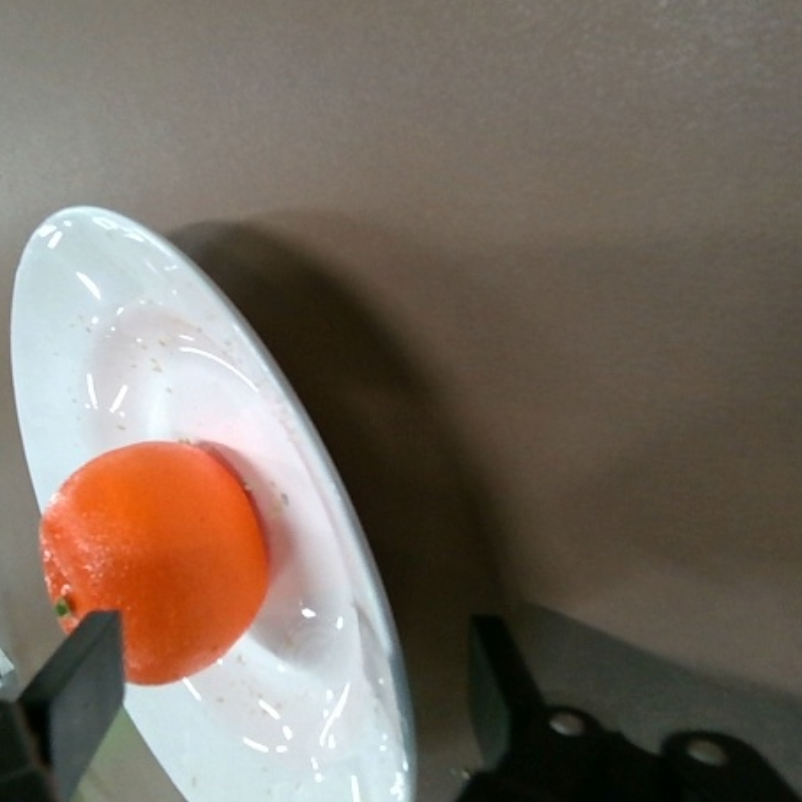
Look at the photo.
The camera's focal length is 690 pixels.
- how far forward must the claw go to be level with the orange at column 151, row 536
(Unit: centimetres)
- 2.7 centimetres
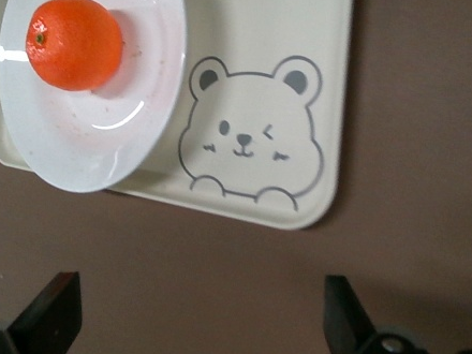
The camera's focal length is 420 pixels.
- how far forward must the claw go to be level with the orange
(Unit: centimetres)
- 15.4 centimetres
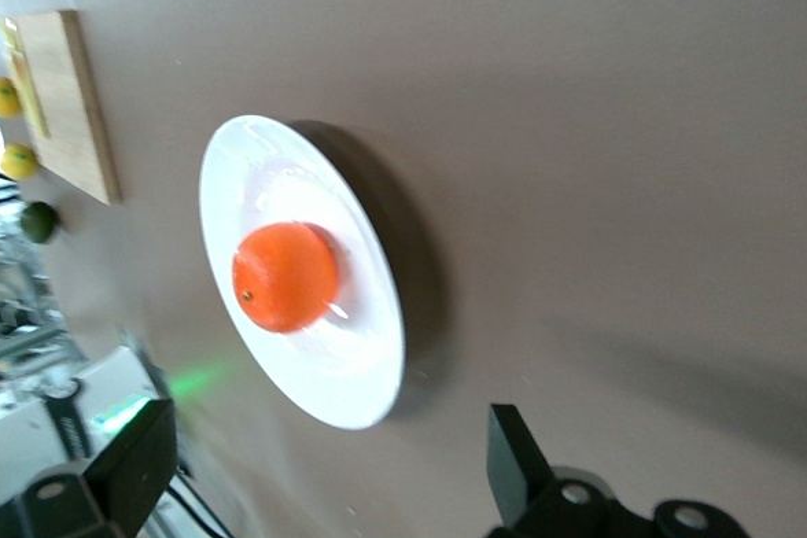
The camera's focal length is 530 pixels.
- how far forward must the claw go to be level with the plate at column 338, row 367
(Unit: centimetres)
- 21.0 centimetres
